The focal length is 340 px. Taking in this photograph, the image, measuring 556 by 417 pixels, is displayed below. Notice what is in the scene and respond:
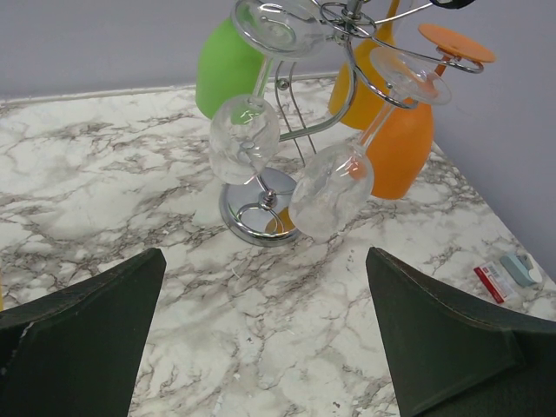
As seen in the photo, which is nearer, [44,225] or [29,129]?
[44,225]

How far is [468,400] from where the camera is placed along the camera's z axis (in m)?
0.072

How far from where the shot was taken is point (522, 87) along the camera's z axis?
0.652m

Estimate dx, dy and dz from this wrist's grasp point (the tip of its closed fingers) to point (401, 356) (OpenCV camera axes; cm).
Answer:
(4.6, 2.8, -4.0)

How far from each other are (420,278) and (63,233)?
0.492 m

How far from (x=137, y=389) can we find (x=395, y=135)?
0.402 m

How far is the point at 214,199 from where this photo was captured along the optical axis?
555 mm

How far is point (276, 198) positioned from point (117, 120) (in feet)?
1.032

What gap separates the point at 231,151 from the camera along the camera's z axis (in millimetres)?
326

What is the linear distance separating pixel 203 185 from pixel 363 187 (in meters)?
0.318

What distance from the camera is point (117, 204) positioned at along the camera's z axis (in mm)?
506

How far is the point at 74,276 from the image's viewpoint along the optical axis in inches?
17.11

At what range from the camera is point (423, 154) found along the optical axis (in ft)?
1.221

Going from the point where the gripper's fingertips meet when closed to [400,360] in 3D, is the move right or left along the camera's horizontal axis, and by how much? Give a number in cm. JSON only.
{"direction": "right", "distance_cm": 4.6}

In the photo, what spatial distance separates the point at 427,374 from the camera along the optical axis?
90 millimetres

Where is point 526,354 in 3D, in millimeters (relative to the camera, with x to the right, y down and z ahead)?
(40, 23, 54)

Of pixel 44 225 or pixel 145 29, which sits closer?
pixel 44 225

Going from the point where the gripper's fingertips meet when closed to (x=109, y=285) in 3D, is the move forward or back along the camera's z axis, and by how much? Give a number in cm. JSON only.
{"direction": "back", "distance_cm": 4.7}

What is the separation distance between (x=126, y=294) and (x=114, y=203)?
44.0cm

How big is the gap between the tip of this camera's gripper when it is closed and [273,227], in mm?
383

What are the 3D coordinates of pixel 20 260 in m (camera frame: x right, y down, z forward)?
(-0.331, 0.060, 0.428)

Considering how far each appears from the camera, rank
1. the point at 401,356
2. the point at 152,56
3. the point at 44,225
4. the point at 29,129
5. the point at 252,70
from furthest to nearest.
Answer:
the point at 152,56 → the point at 29,129 → the point at 44,225 → the point at 252,70 → the point at 401,356

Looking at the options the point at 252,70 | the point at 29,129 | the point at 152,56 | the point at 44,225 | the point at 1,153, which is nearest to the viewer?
the point at 252,70

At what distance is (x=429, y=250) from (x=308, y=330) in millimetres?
285

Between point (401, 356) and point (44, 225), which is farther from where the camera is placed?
point (44, 225)

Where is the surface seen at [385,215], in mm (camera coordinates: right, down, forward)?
(194, 4, 634)

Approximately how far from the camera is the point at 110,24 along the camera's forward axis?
54.1cm
